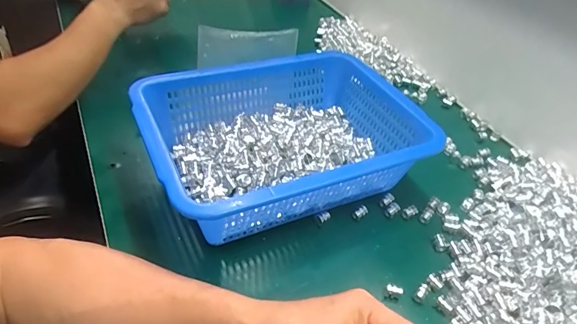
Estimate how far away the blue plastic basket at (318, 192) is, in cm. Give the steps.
Endpoints: (166, 194), (423, 110)
True size ≈ 32.0 cm
Apparent size = √((423 - 166)² + (194 - 110)²) = 270 px
Focal length ≈ 400 px
Distance = focal length · true size / apparent size = 400 · 32.0 / 270 = 47.4 cm
